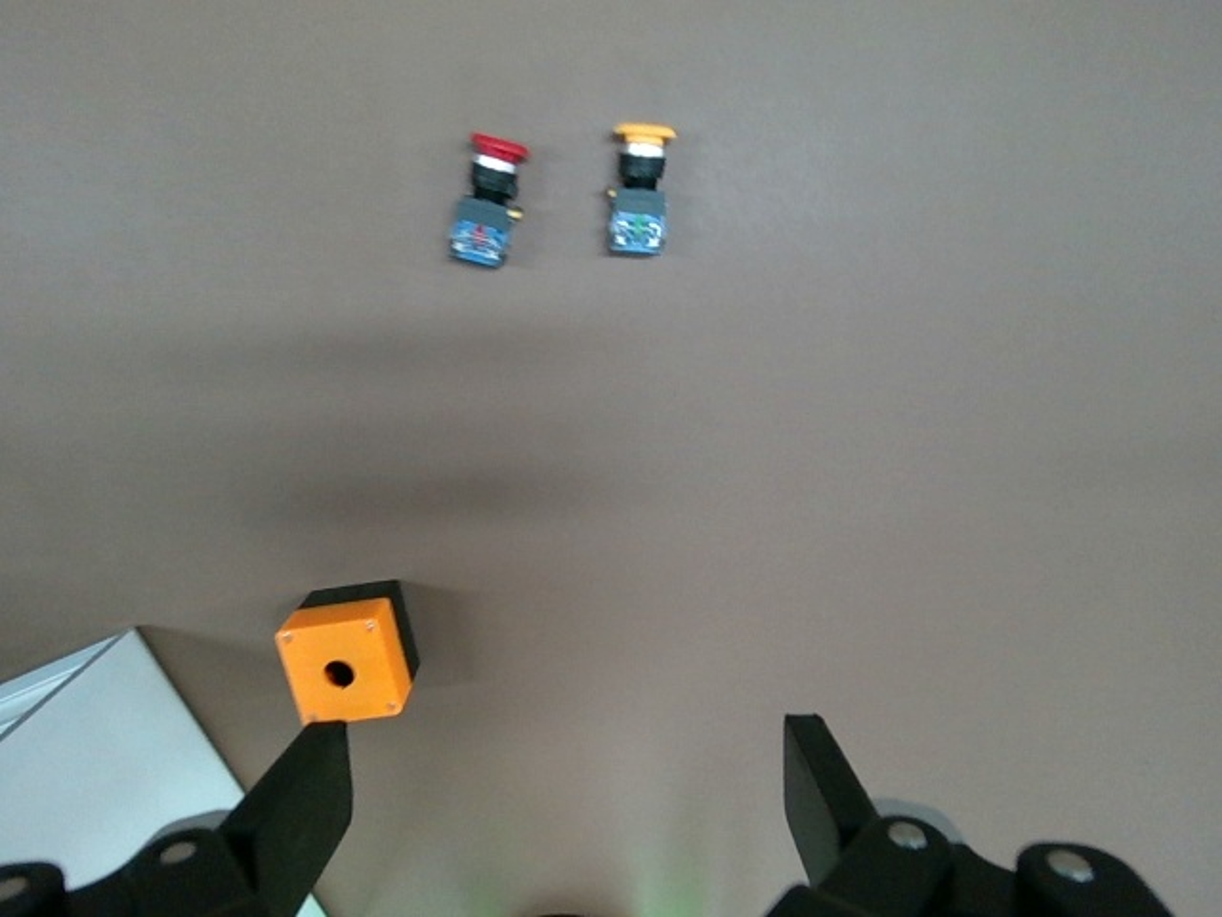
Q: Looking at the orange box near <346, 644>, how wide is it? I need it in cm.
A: 9.1 cm
